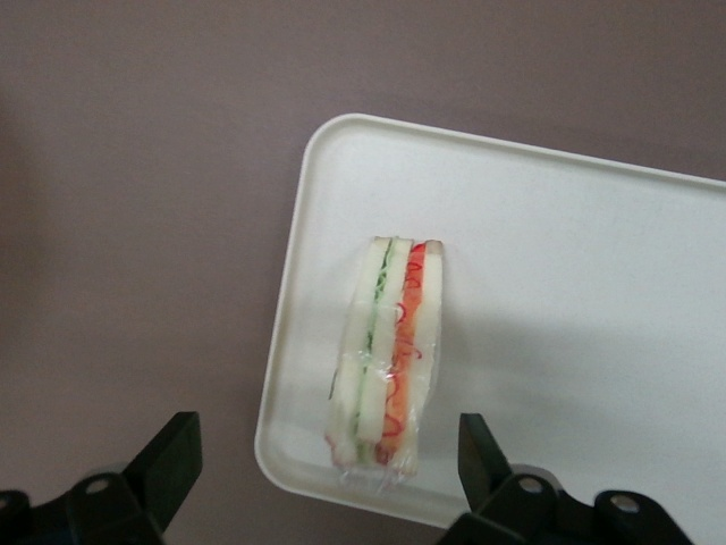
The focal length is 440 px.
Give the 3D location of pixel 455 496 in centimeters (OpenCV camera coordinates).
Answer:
(6.4, 15.7, 31.5)

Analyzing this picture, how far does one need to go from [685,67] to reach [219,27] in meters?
0.301

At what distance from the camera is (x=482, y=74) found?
0.284m

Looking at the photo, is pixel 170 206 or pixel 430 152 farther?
pixel 170 206

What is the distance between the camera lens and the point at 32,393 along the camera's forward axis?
1.119ft

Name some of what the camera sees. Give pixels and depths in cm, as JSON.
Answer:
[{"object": "sandwich", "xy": [386, 353], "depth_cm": 23.6}]

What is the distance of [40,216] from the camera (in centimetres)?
32.4

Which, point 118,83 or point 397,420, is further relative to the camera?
point 118,83

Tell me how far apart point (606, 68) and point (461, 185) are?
11.5 cm

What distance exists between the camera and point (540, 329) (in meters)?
0.296

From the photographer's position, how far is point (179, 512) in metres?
0.340

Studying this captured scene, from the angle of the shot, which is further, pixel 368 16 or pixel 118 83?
pixel 118 83

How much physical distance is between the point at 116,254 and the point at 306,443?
0.646 ft

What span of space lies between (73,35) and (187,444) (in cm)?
31.6

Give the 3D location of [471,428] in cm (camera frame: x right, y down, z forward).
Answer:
(3.2, 4.5, 13.3)

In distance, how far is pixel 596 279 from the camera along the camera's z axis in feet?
0.950

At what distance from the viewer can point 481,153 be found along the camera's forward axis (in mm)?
288

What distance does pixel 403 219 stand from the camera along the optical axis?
298 millimetres
